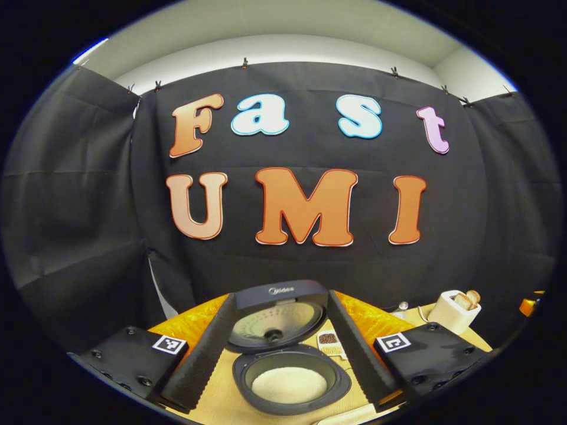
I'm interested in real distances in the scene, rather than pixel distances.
Query: So how far is the spot at pixel (186, 187) from the spot at pixel (230, 77)? Reply in plain English.
Result: From the spot at pixel (186, 187) to the spot at pixel (230, 77) it is 66.1cm.
Query: distance the spot at pixel (217, 107) and the rice cooker located at (287, 355)
Reply in plain English.
Result: The 3D distance between the spot at pixel (217, 107) and the rice cooker located at (287, 355) comes to 104.5cm.
Query: Need to know if the rice cooker located at (287, 355) is further from the camera than the spot at pixel (361, 143). Yes or no?
Result: no
Query: What distance separates the spot at pixel (182, 198) from the camera? Reply in plain English.
Result: From the look of it, the spot at pixel (182, 198) is 76.8cm from the camera.
Query: I need to know which is nearer the camera, the spot at pixel (399, 154) or the spot at pixel (186, 187). Reply in plain English.
Result: For the spot at pixel (399, 154) versus the spot at pixel (186, 187), closer to the camera is the spot at pixel (399, 154).
